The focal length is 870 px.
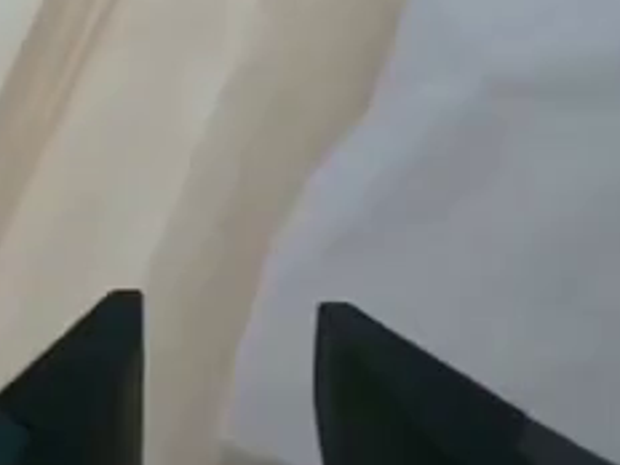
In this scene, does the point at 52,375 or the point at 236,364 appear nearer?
the point at 52,375

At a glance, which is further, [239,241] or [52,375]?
[239,241]

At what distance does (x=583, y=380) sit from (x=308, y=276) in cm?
5.4

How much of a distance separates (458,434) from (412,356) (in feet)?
0.053

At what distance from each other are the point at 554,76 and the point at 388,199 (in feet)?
0.131

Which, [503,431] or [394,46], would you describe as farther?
[394,46]

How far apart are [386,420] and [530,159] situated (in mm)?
104

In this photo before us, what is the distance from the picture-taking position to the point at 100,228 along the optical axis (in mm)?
196

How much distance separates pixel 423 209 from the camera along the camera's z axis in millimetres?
178

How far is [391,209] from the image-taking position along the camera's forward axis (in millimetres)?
180

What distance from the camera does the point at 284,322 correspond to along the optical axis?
0.180 m

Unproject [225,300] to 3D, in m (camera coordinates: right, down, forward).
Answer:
(-0.019, 0.014, 0.184)

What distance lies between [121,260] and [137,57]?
0.167ft

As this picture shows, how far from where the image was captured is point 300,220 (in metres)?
0.185

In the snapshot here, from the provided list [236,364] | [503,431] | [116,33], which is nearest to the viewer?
[503,431]

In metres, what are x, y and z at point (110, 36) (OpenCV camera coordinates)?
(-0.050, -0.049, 0.209)

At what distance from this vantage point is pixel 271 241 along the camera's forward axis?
7.28 inches

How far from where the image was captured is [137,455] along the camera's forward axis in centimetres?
8.8

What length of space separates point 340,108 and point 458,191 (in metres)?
0.031

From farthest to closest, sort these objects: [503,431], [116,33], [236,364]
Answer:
1. [116,33]
2. [236,364]
3. [503,431]

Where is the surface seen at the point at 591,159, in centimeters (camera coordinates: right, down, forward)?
(5.2, -1.4, 17.3)

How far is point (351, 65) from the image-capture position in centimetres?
19.0

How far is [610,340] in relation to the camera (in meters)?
0.165
